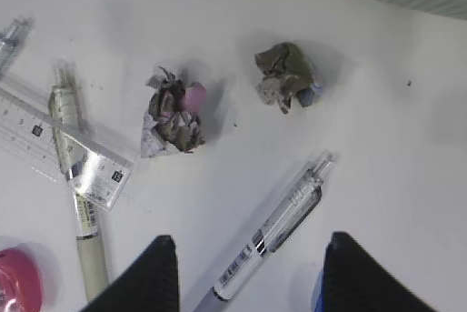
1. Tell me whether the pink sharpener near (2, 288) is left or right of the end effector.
Left.
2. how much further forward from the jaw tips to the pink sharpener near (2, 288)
About 9.8 centimetres.
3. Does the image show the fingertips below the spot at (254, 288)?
No.
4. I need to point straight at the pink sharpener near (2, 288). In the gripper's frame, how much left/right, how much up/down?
Left 13.3 centimetres; down 9.7 centimetres.
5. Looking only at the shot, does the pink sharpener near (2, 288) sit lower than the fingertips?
Yes.
